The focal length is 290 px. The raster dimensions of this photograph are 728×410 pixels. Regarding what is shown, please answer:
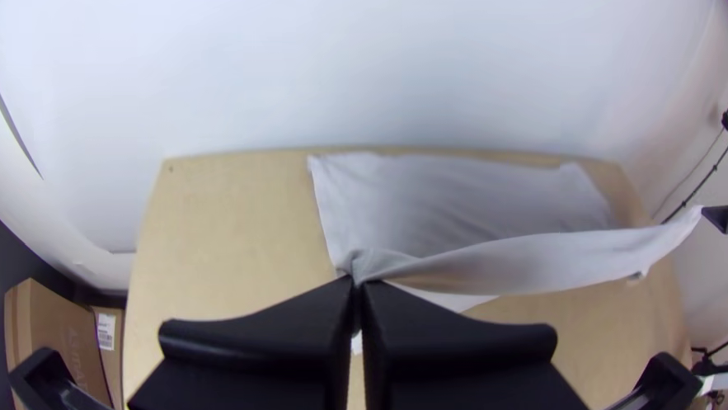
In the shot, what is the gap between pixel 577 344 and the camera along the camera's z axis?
12.27 inches

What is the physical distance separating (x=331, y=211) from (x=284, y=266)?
103 mm

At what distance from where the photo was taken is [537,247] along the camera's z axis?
19.4 cm

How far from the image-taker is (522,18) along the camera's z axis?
1.052 feet

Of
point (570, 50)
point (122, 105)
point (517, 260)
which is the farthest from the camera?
point (570, 50)

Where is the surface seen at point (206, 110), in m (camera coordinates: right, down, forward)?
(-0.237, -0.144, 0.367)

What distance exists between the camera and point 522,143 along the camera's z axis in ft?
1.881

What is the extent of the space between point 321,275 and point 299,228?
2.89 inches

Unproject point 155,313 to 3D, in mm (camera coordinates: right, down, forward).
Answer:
(-261, 137, 267)

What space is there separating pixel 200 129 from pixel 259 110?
0.105 m

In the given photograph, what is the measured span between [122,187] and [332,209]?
46.6 cm

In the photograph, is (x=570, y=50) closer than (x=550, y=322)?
No

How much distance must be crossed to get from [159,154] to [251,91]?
0.713 ft

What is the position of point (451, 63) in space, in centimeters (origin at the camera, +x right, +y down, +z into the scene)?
(13.6, -21.9, 38.7)

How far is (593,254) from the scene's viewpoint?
8.43 inches

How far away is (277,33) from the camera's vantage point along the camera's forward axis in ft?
0.993

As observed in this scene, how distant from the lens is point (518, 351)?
0.124 feet

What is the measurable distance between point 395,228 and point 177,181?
1.144 feet

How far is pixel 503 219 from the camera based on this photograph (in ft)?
1.421

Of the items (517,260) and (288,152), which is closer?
(517,260)

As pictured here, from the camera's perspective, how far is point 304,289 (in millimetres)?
326

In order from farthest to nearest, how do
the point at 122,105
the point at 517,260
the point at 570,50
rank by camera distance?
1. the point at 570,50
2. the point at 122,105
3. the point at 517,260

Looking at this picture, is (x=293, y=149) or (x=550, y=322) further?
(x=293, y=149)
